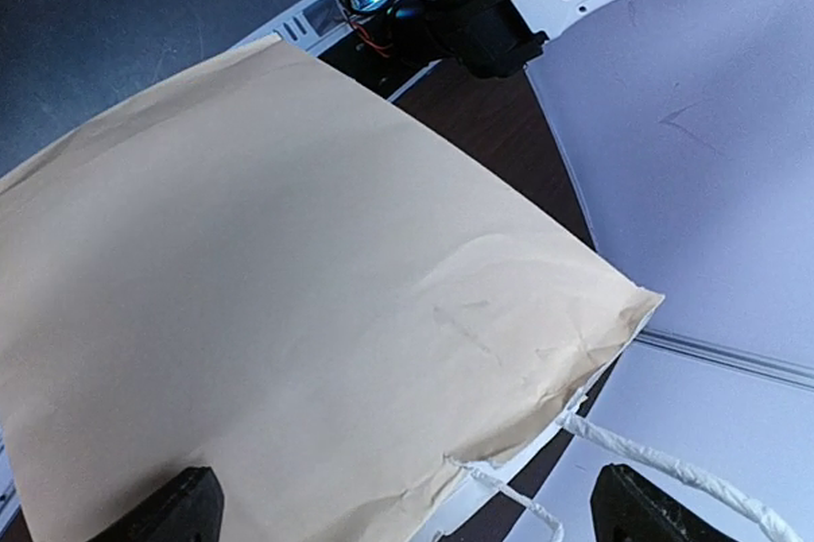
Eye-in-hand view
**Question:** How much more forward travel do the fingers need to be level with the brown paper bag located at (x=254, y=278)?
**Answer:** 7.5 cm

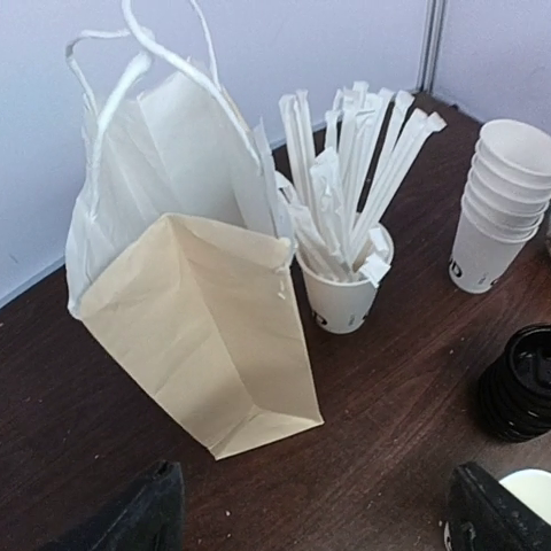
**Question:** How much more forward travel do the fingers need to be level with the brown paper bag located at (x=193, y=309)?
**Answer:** 10.5 cm

